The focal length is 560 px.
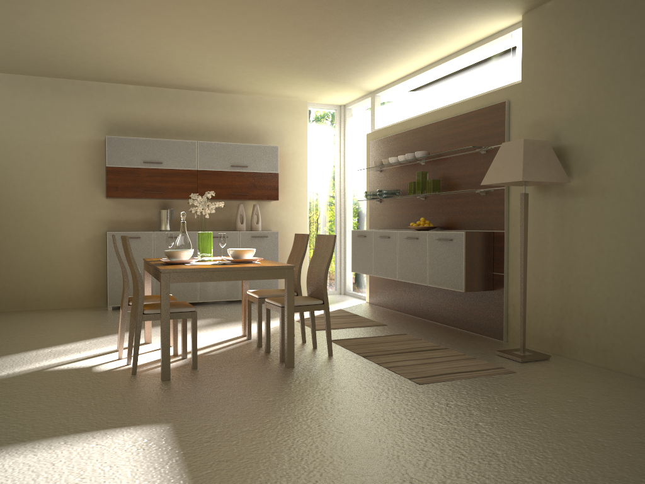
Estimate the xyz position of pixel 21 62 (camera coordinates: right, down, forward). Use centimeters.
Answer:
(-352, -209, 652)

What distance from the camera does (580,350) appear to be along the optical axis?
4485 millimetres

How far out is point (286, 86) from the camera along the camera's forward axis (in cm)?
761

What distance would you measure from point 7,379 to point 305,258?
507cm

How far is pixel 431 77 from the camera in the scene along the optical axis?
21.7 feet

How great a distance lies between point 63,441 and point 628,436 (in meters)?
2.90

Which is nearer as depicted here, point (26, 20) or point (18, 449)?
point (18, 449)

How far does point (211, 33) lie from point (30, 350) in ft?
11.2

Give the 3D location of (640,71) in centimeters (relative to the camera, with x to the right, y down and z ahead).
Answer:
(226, -121, 397)

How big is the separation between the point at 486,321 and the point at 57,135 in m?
5.76

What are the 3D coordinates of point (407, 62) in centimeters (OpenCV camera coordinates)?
(99, -209, 650)

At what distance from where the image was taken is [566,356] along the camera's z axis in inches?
182

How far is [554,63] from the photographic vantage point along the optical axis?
4.70 m

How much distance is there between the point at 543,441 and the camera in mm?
2832

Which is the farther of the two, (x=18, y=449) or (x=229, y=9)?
(x=229, y=9)

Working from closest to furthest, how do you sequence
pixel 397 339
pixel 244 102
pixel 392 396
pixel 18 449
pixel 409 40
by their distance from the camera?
pixel 18 449 < pixel 392 396 < pixel 397 339 < pixel 409 40 < pixel 244 102

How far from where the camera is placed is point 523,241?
15.1 ft

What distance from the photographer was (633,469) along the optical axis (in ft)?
8.24

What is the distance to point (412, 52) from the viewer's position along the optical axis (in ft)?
20.1

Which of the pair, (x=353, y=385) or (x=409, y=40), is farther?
(x=409, y=40)

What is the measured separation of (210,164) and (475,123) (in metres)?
3.70

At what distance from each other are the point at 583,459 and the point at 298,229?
6245mm

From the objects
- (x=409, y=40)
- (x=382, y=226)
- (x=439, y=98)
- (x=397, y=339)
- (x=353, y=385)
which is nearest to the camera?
(x=353, y=385)
